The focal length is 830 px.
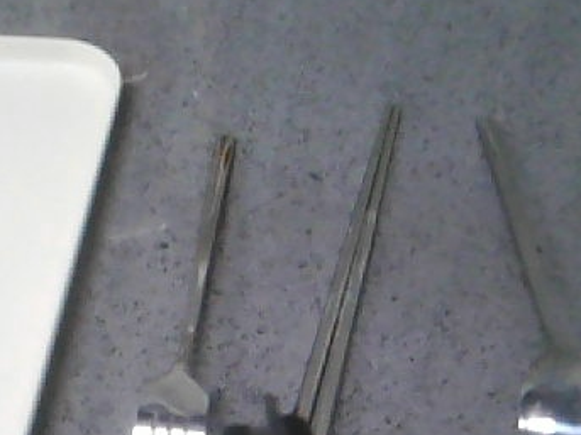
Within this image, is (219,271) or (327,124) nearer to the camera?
(219,271)

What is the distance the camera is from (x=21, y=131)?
0.38m

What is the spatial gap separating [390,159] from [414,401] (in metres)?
0.12

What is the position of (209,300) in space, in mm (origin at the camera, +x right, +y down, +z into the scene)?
(-32, 33, 326)

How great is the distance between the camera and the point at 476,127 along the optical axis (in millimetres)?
398

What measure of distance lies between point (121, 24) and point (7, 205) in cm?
13.7

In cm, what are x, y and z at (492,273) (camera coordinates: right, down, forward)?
(8.1, 2.3, 34.0)

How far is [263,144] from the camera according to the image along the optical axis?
0.39 m

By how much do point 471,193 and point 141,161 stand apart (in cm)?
14.7

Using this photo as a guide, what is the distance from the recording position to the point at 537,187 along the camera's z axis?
37.3 centimetres

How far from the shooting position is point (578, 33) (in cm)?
45.0

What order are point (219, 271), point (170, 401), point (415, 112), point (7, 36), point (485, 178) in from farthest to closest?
point (7, 36), point (415, 112), point (485, 178), point (219, 271), point (170, 401)

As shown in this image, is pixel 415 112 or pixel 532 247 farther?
pixel 415 112

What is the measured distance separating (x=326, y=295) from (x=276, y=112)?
11.0 centimetres

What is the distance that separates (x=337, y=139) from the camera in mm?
390

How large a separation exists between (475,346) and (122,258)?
0.14 m

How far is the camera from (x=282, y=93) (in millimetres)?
410

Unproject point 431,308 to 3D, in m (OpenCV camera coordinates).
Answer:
(0.055, 0.036, 0.327)

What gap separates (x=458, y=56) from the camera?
0.43 m

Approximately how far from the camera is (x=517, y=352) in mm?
315

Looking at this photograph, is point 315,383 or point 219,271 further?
point 219,271

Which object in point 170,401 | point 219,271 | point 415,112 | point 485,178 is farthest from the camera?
point 415,112

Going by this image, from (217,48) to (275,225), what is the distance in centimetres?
12.5
